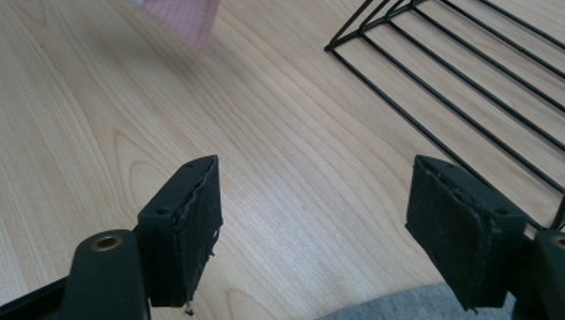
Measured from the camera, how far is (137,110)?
0.726ft

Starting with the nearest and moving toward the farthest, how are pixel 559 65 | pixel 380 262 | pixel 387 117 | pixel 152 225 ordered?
pixel 152 225, pixel 380 262, pixel 387 117, pixel 559 65

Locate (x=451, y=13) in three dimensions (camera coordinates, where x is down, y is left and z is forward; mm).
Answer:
(-129, -150, 274)

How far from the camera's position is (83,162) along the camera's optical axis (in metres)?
0.200

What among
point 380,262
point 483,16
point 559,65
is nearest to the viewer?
point 380,262

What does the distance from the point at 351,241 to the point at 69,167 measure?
0.579ft

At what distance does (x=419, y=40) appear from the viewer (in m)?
0.256

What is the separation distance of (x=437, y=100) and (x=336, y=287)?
0.150 meters

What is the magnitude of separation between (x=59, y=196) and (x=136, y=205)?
0.047 metres

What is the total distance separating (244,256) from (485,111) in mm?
191

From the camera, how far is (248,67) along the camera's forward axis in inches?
9.52

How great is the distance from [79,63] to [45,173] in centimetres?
9.6

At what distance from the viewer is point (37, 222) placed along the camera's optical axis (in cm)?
18.1

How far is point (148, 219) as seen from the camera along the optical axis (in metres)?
0.067

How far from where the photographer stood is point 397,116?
21.9 cm

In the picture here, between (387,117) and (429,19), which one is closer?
(387,117)

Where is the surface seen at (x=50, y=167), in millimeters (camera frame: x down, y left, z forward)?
(4, 144, 198)

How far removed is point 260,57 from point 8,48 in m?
0.199

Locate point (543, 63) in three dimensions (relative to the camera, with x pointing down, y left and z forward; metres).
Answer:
(-0.075, -0.204, 0.240)

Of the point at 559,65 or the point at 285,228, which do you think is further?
the point at 559,65

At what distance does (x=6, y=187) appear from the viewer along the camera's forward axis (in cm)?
19.1

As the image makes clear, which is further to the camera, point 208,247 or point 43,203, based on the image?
point 43,203

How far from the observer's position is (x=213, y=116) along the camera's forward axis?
0.218 meters
